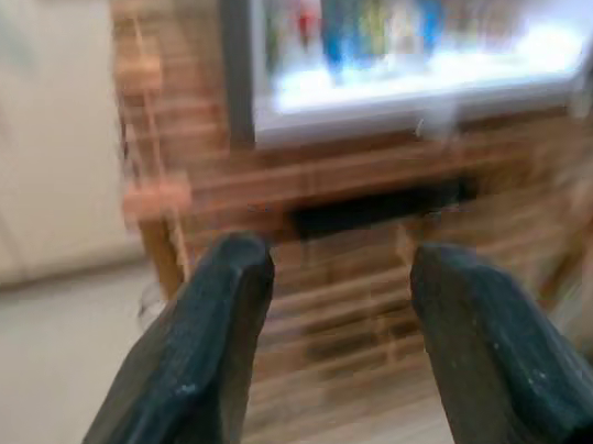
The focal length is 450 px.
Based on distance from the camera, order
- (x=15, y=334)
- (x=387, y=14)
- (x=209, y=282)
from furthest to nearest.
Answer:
1. (x=15, y=334)
2. (x=387, y=14)
3. (x=209, y=282)

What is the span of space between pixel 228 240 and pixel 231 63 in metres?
0.307

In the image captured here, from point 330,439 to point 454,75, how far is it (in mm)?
695

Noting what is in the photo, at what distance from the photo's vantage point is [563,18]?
19.30 inches

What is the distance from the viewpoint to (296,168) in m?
0.395

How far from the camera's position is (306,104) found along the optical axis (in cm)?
41.1

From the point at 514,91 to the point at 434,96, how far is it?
4.18 inches

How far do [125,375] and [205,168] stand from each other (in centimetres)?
33.3

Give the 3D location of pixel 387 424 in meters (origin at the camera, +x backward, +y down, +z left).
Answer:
(-0.855, 0.390, -0.177)

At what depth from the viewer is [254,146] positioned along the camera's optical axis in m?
0.411

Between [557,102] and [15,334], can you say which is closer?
[557,102]

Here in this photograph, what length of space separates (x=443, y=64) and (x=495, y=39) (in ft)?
0.308

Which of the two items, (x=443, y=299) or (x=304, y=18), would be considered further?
(x=304, y=18)

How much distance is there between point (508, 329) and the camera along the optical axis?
0.209 feet

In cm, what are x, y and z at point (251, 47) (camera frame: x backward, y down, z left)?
(-35.7, -14.1, 3.6)

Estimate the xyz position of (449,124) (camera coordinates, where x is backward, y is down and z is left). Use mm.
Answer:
(-461, -103, -162)

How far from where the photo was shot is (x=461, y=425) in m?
0.077

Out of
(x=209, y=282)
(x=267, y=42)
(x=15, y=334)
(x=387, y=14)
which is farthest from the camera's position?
(x=15, y=334)

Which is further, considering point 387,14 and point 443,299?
point 387,14

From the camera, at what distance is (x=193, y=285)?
2.90 inches

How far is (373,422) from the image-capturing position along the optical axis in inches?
33.80

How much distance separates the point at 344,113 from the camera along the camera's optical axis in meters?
0.428

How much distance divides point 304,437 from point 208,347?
0.876 m
